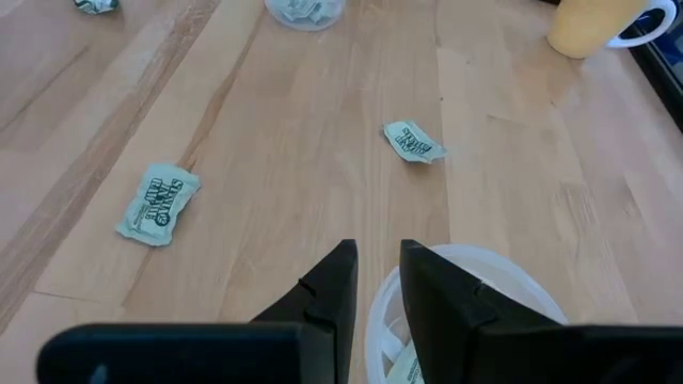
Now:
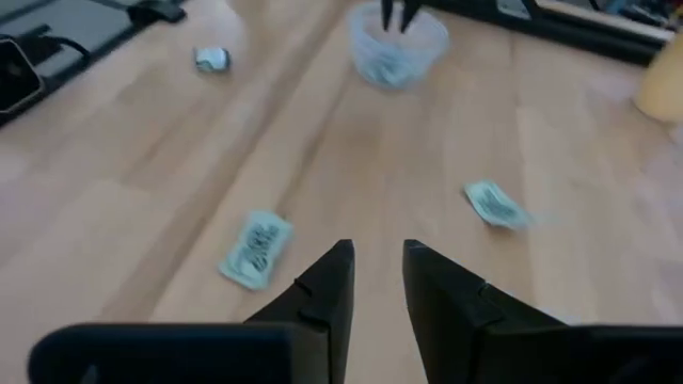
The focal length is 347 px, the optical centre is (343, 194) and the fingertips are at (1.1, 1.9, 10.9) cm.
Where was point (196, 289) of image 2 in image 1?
[90, 253]
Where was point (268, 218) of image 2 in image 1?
[170, 171]
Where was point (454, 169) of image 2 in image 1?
[372, 109]
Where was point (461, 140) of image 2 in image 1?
[380, 80]
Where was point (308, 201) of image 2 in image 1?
[217, 150]
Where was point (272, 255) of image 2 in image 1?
[175, 209]
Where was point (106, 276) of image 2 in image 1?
out of view
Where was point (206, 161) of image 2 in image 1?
[96, 114]
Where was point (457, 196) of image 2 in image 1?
[375, 136]
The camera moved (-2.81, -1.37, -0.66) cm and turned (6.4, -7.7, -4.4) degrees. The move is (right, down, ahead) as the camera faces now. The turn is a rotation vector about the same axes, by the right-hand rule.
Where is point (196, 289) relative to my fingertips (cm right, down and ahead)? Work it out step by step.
Match in image 1: (90, 253)
Lens distortion: small
With the camera's turn undone = (90, 253) rotated by (-6.4, 7.7, 4.4) degrees = (146, 270)
Parallax in x = 146 − 196 = -50 px
Pixels from centre = 146 − 343 = -197 px
Depth = (focal length × move right − pixels from centre × move ahead) ÷ parallax = (347 × (-2.81) − (-197) × (-0.66)) ÷ (-50) = (-975.07 − 130.02) ÷ (-50) = -1105.09 ÷ (-50) = 22.1 cm
Right of the camera = (x − centre x) × depth ÷ focal length = (196 − 343) × 22.1 ÷ 347 = -9.4 cm
Down from the camera = (y − centre y) × depth ÷ focal length = (289 − 194) × 22.1 ÷ 347 = 6.1 cm
From the fingertips = (right, down, depth) − fingertips = (-9.4, 6.1, 22.1) − (1.1, 1.9, 10.9) = (-10.5, 4.2, 11.2) cm
Between the fingers? no
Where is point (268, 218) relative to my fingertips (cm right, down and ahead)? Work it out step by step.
Match in image 1: (170, 171)
Lens distortion: small
With the camera's turn undone = (170, 171) rotated by (-6.4, 7.7, 4.4) degrees = (226, 199)
Parallax in x = 226 − 268 = -42 px
Pixels from centre = 226 − 343 = -117 px
Depth = (focal length × move right − pixels from centre × move ahead) ÷ parallax = (347 × (-2.81) − (-117) × (-0.66)) ÷ (-42) = (-975.07 − 77.22) ÷ (-42) = -1052.29 ÷ (-42) = 25.1 cm
Right of the camera = (x − centre x) × depth ÷ focal length = (268 − 343) × 25.1 ÷ 347 = -5.4 cm
Down from the camera = (y − centre y) × depth ÷ focal length = (218 − 194) × 25.1 ÷ 347 = 1.7 cm
From the fingertips = (right, down, depth) − fingertips = (-5.4, 1.7, 25.1) − (1.1, 1.9, 10.9) = (-6.5, -0.2, 14.2) cm
Between the fingers? no
